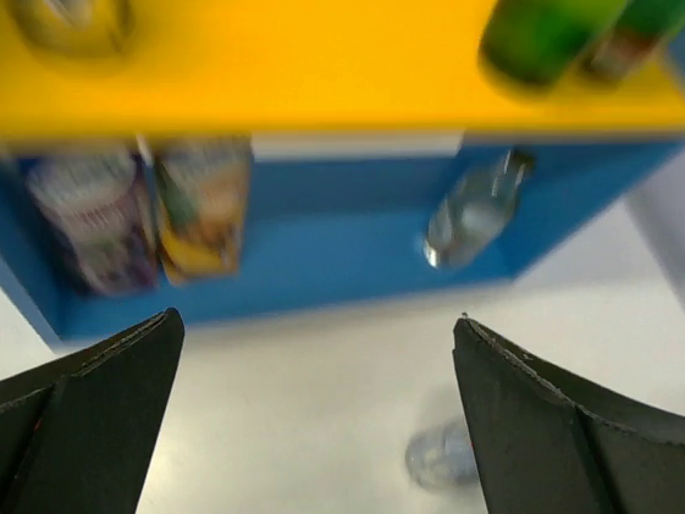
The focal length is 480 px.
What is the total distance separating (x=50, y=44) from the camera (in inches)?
8.62

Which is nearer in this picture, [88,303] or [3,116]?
[3,116]

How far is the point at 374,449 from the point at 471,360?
360 mm

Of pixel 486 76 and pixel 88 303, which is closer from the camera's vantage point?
pixel 486 76

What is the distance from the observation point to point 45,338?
39.2 cm

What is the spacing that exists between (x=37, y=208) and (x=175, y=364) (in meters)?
0.233

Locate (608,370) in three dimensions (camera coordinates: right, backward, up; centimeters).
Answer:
(32.2, -57.6, -13.8)

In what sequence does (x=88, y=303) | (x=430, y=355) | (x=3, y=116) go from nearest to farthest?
1. (x=3, y=116)
2. (x=88, y=303)
3. (x=430, y=355)

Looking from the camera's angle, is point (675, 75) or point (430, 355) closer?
point (675, 75)

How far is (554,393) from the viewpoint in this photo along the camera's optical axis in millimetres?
87

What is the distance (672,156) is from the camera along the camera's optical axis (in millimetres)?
401

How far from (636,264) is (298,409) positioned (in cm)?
53.1

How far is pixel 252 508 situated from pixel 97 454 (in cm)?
35.2

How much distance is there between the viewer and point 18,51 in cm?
22.9

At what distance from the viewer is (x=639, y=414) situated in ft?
0.250

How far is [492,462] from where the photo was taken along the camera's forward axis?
112 mm

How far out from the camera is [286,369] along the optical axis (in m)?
0.469

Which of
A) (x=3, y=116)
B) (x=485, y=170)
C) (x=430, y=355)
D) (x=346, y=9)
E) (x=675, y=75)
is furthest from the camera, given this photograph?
(x=430, y=355)

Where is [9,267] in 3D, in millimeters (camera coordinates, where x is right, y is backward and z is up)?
(-208, -292, -7)

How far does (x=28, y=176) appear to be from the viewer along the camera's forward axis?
280 millimetres

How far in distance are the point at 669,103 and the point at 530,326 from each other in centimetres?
28.9

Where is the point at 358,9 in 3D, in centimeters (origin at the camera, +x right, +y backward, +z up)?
(1.0, -31.9, 16.4)

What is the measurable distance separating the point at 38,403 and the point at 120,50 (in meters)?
0.221
